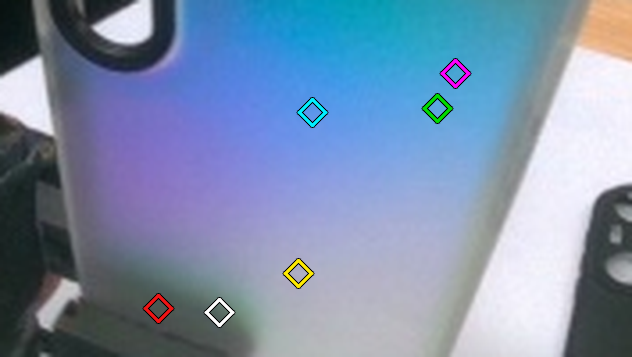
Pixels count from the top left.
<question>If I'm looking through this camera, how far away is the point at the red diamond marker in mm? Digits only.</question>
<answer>160</answer>
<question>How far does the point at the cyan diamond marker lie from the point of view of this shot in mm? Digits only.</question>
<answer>120</answer>
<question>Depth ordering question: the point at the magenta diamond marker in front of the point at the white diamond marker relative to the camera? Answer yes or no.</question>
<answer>Yes</answer>
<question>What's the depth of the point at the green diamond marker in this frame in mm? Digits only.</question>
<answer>117</answer>
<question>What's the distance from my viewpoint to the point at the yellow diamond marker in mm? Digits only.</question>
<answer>146</answer>
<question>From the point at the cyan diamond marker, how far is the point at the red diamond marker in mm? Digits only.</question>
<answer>63</answer>
